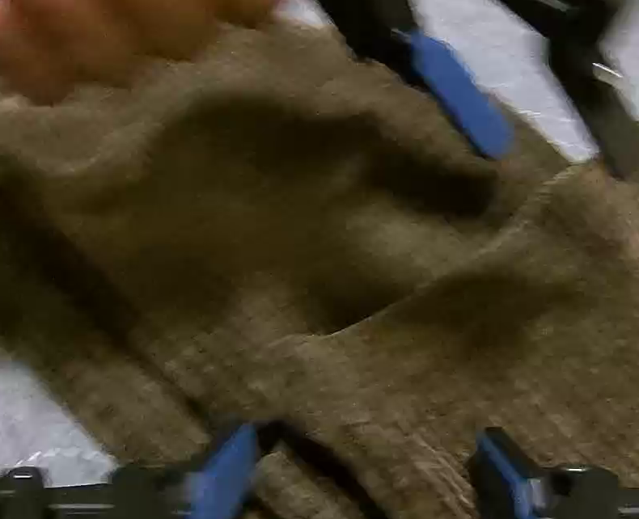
Prompt: How far does pixel (x=62, y=184) lie from the point of view of this shot?
Response: Roughly 277 millimeters

Prompt: Can you see whether pixel (x=621, y=48) or pixel (x=175, y=435) is farther from the camera?
Response: Pixel (x=621, y=48)

Prompt: Can you tell me whether pixel (x=23, y=496) or pixel (x=56, y=148) is closer to the camera?
Response: Pixel (x=23, y=496)

